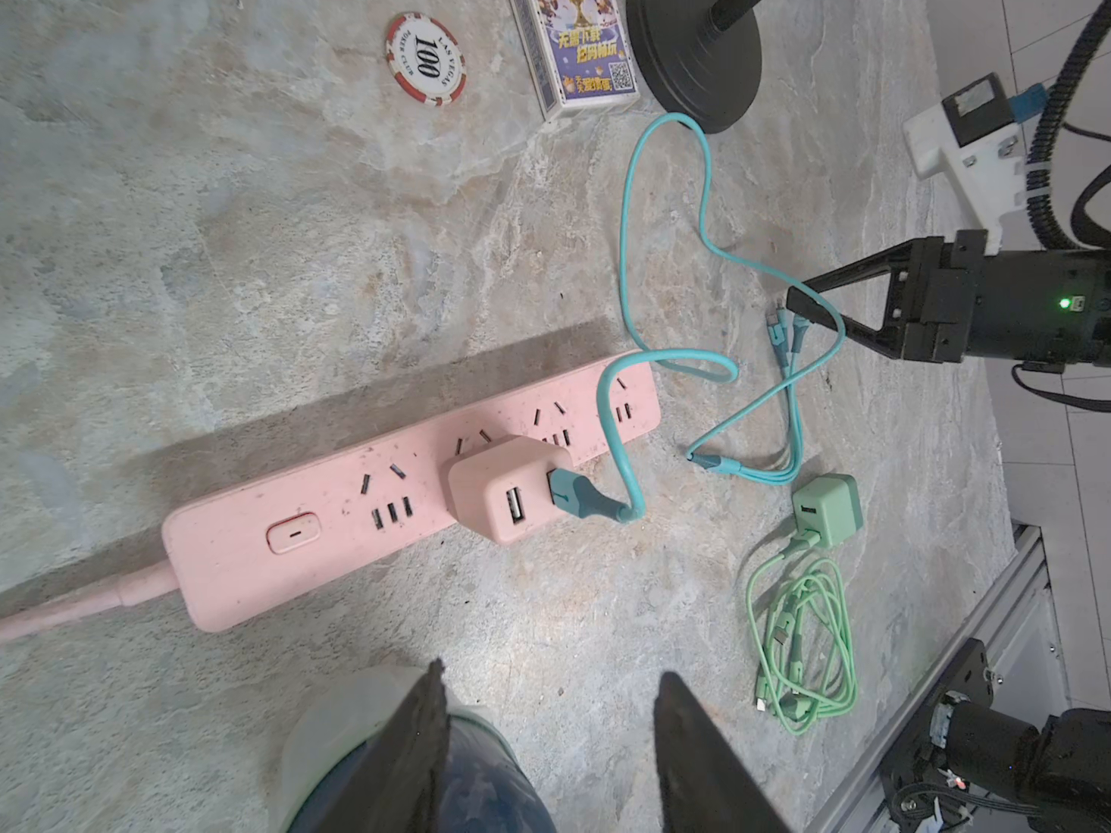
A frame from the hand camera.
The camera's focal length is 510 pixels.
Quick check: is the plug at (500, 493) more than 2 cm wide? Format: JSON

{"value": true}

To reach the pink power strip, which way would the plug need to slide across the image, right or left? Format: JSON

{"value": "left"}

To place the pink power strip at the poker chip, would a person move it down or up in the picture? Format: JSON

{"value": "up"}

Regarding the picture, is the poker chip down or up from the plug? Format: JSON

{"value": "up"}

